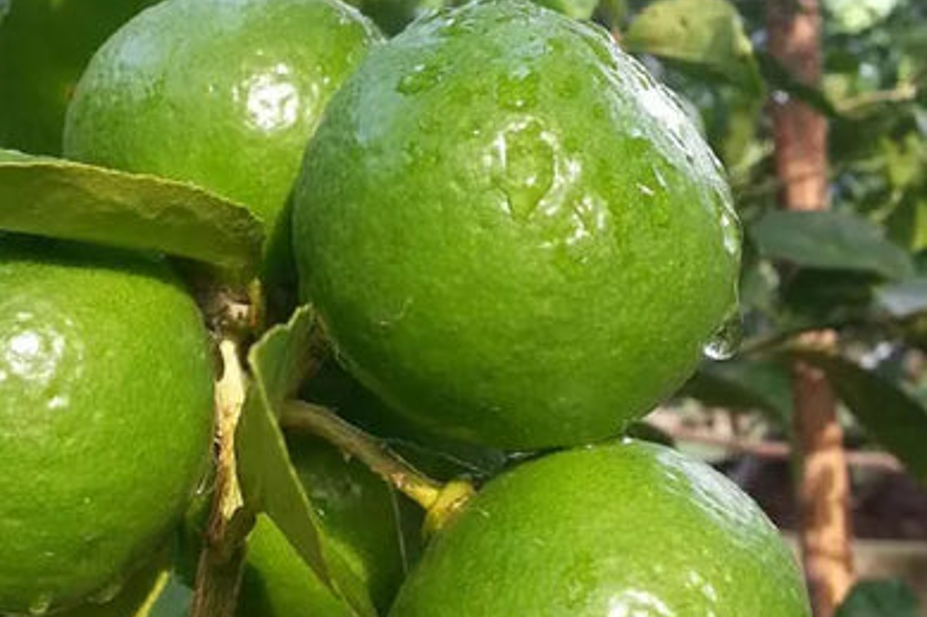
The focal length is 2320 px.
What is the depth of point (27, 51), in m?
0.337
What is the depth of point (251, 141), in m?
0.289
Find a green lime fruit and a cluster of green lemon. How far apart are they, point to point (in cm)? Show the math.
Green lime fruit: at (513, 229), depth ≈ 26.4 cm
Cluster of green lemon: at (446, 320), depth ≈ 26.6 cm
Offset across the image ≈ 1.3 cm
Depth offset = 26.6 − 26.4 = 0.2 cm
Total distance = √(offset across the image² + depth offset²) = √(1.3² + 0.2²) = 1.3 cm
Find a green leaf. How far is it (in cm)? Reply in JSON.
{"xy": [44, 201], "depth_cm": 25.5}
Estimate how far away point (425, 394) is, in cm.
27.3
